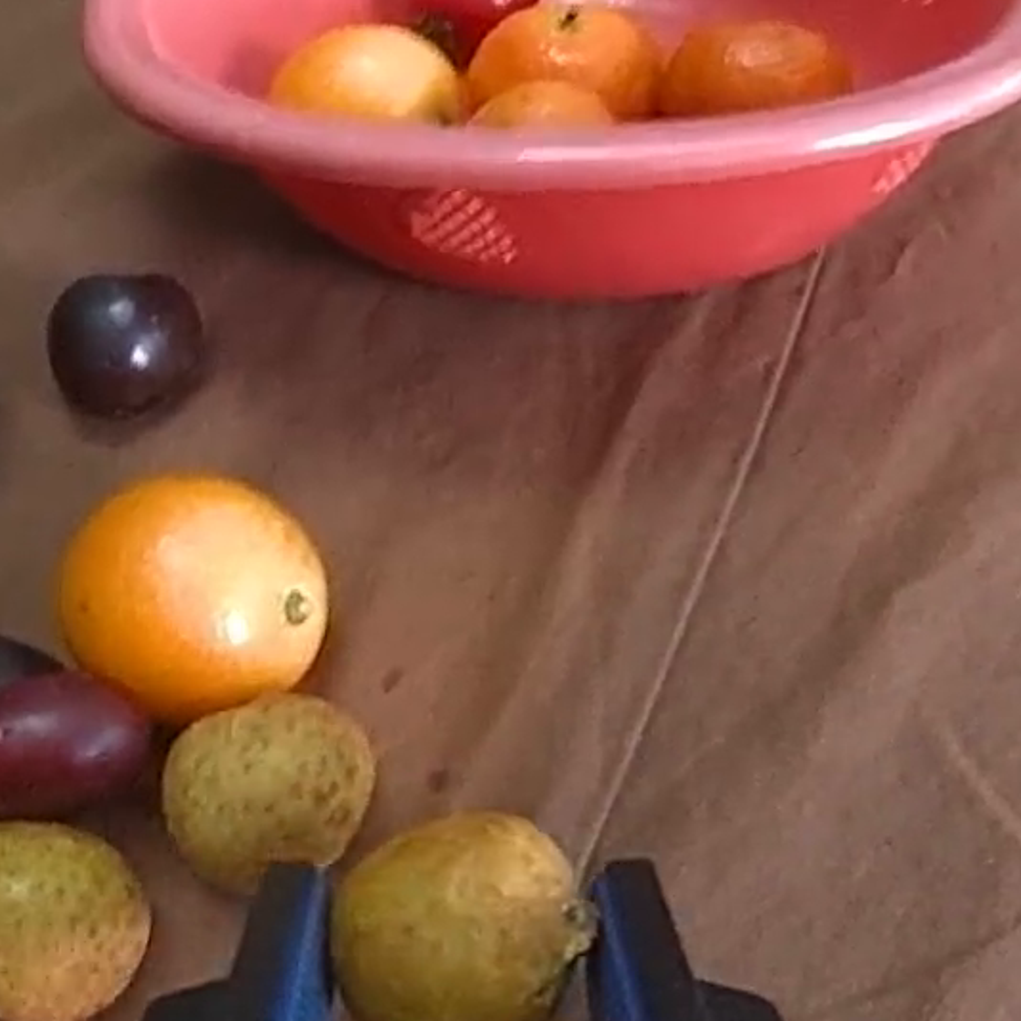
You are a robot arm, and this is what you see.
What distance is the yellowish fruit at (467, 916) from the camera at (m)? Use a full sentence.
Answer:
From where the picture was taken, the yellowish fruit at (467, 916) is about 0.110 m away.
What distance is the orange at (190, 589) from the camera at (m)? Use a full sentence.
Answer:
From where the picture was taken, the orange at (190, 589) is about 0.147 m away.
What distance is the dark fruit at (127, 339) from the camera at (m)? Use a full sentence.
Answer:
From where the picture was taken, the dark fruit at (127, 339) is about 0.198 m away.
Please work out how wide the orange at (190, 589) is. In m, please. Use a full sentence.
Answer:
A gripper closing on the orange at (190, 589) needs an opening of about 0.036 m.
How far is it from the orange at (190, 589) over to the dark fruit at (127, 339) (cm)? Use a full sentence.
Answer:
The vector from the orange at (190, 589) to the dark fruit at (127, 339) has a length of 7.2 cm.
